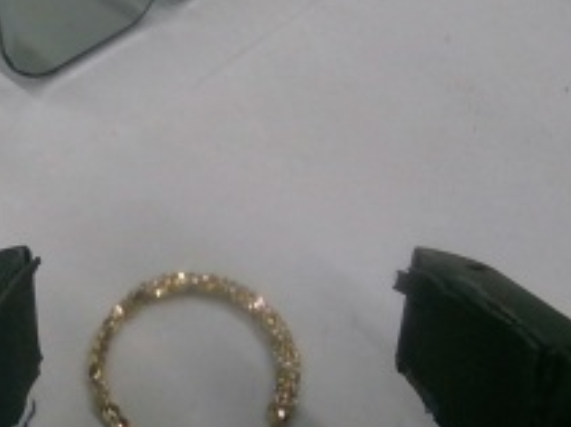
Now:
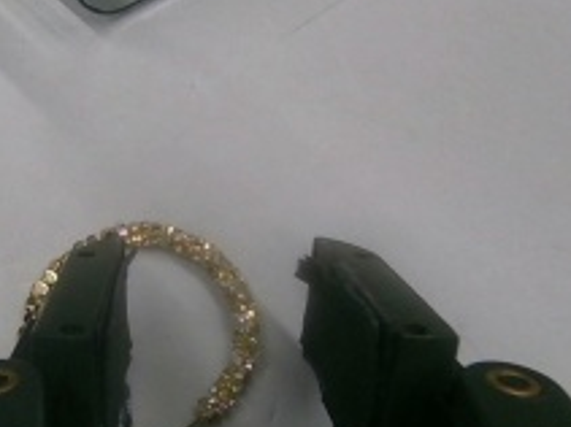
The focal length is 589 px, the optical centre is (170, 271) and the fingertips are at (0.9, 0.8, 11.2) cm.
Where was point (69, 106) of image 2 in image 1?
[7, 158]
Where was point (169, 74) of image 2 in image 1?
[94, 125]
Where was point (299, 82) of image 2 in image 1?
[208, 124]
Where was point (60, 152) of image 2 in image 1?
[2, 198]
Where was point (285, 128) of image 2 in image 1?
[199, 164]
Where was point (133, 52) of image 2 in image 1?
[63, 109]
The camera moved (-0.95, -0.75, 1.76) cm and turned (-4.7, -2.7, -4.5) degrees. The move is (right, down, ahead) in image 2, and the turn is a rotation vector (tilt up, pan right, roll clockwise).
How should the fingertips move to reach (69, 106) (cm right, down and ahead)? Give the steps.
Match in image 1: (7, 158)
Lens distortion: small
Corrected for the turn = (7, 158) rotated by (4.7, 2.7, 4.5) degrees = (45, 97)
Shift in x = 45 − 69 = -24 px
Pixels from centre = 45 − 170 = -125 px
Depth = (focal length × move right − pixels from centre × move ahead) ÷ shift = (589 × (-0.95) − (-125) × 1.76) ÷ (-24) = (-559.55 − (-220)) ÷ (-24) = -339.55 ÷ (-24) = 14.1 cm
Right of the camera = (x − centre x) × depth ÷ focal length = (69 − 170) × 14.1 ÷ 589 = -2.4 cm
Down from the camera = (y − centre y) × depth ÷ focal length = (106 − 271) × 14.1 ÷ 589 = -3.9 cm
From the fingertips = (right, down, depth) − fingertips = (-2.4, -3.9, 14.1) − (0.9, 0.8, 11.2) = (-3.3, -4.7, 2.9) cm
If I closed now, would that point be between the fingertips? no
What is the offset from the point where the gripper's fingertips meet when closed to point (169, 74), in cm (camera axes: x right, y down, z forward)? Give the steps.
Match in image 1: (94, 125)
Lens distortion: small
Corrected for the turn = (94, 125) rotated by (4.7, 2.7, 4.5) degrees = (134, 69)
Shift in x = 134 − 169 = -35 px
Pixels from centre = 134 − 170 = -36 px
Depth = (focal length × move right − pixels from centre × move ahead) ÷ shift = (589 × (-0.95) − (-36) × 1.76) ÷ (-35) = (-559.55 − (-63.36)) ÷ (-35) = -496.19 ÷ (-35) = 14.2 cm
Right of the camera = (x − centre x) × depth ÷ focal length = (169 − 170) × 14.2 ÷ 589 = 0.0 cm
Down from the camera = (y − centre y) × depth ÷ focal length = (74 − 271) × 14.2 ÷ 589 = -4.7 cm
From the fingertips = (right, down, depth) − fingertips = (0.0, -4.7, 14.2) − (0.9, 0.8, 11.2) = (-0.9, -5.5, 3.0) cm
If I closed now, would that point be between the fingertips? no
